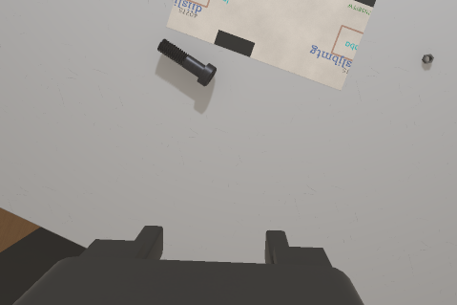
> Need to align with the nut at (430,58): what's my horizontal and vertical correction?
0.223 m right, 0.101 m up
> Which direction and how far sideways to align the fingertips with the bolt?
0.045 m left
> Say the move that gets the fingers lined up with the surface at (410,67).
0.202 m right, 0.092 m up
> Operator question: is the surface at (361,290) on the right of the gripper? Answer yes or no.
yes
